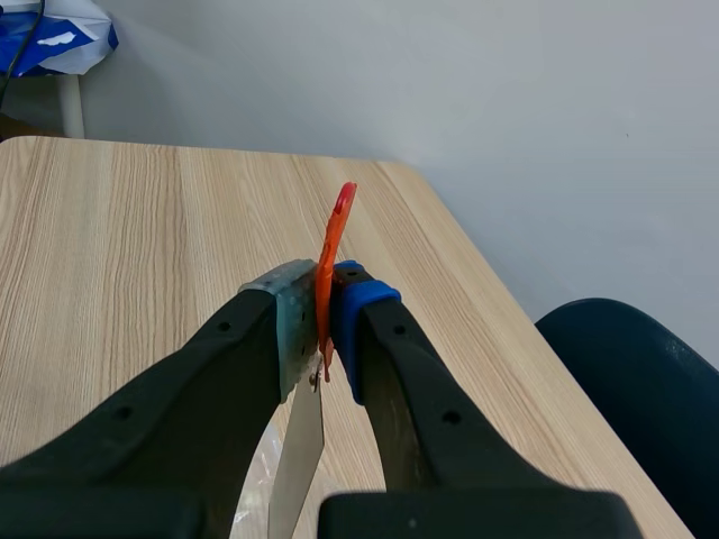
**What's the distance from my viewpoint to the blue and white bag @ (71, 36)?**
64.4 cm

